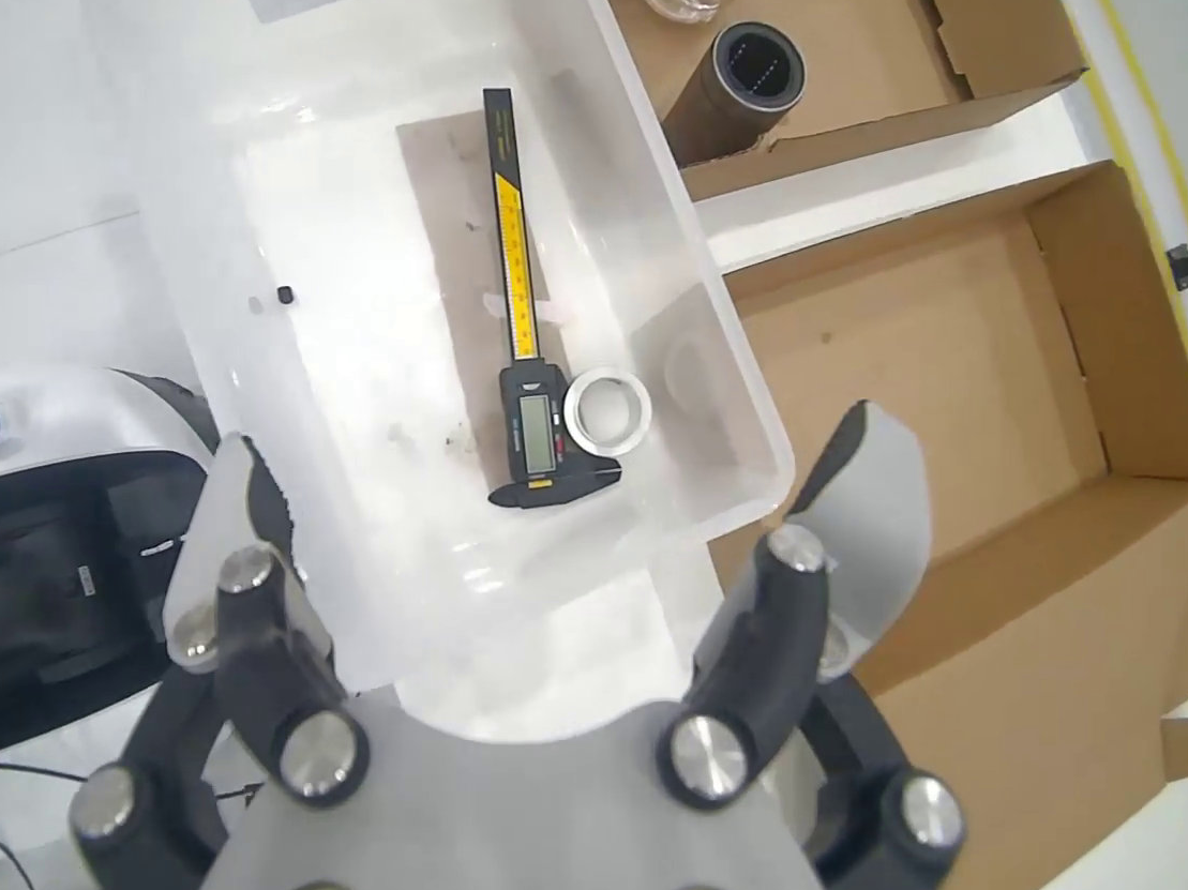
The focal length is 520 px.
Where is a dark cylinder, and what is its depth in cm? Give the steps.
Pixel: (741, 79)
Endpoints: (698, 66), (765, 133)
Size in the image = √((765 - 698)² + (133 - 66)²) = 95 px
Real size ≈ 4.7 cm
Distance from the camera = focal length × real size / size in the image = 520 × 4.7 / 95 = 25.7 cm
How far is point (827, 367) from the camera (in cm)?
31.2
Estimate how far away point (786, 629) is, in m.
0.071
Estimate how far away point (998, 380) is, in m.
0.329
